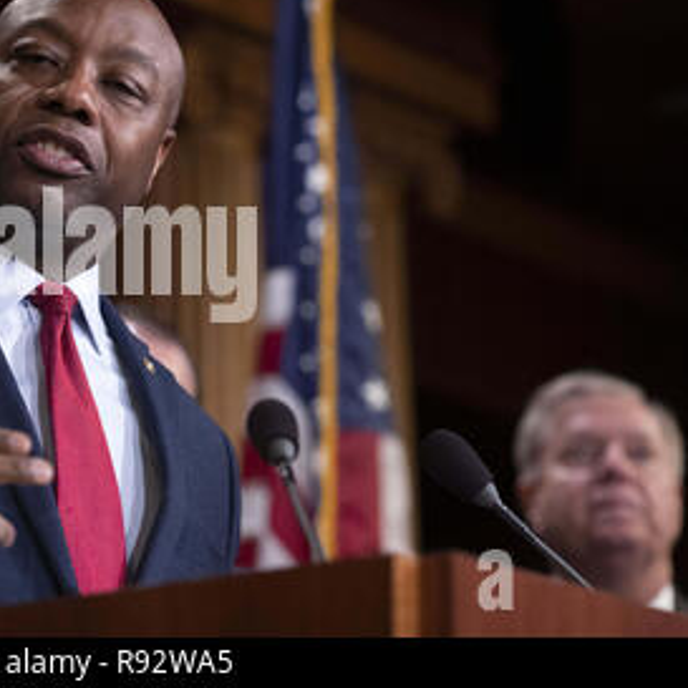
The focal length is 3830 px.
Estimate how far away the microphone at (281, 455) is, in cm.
433.0
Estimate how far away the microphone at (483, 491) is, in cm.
408.2
